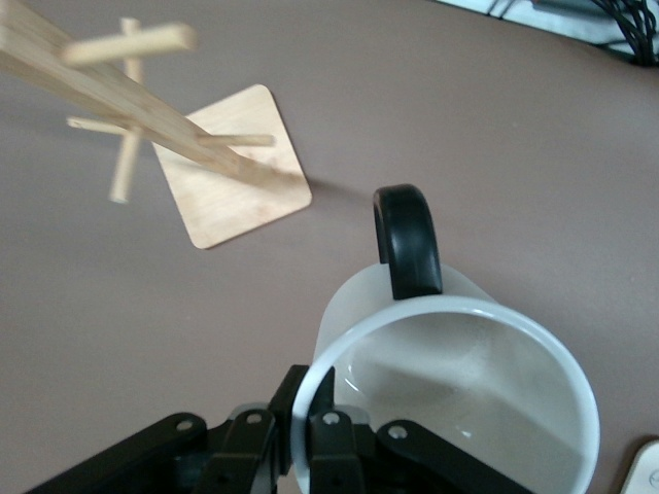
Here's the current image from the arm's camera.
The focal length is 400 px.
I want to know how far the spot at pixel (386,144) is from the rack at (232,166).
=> Roughly 18.7 centimeters
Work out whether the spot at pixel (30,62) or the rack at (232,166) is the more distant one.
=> The rack at (232,166)
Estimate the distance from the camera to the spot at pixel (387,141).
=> Roughly 48.9 centimeters
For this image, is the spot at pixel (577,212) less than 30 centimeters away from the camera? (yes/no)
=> No
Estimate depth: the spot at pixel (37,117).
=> Roughly 51.6 centimeters
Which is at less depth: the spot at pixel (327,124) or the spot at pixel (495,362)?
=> The spot at pixel (495,362)
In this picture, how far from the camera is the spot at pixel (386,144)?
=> Roughly 49.0 centimeters
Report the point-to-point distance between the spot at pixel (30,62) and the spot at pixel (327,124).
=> Roughly 35.0 centimeters
